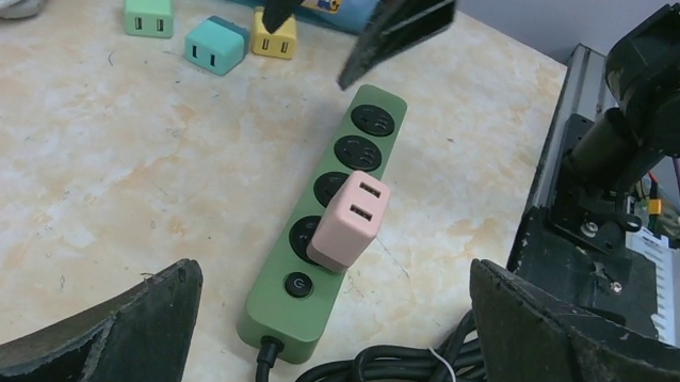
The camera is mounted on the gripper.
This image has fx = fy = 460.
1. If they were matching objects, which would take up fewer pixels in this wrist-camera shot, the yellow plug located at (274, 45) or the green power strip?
the yellow plug
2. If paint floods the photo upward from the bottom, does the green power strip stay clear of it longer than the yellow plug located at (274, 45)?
no
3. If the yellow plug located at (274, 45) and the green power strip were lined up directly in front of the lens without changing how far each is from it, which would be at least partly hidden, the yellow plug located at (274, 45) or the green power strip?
the yellow plug
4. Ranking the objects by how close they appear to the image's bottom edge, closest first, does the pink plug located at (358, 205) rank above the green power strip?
no
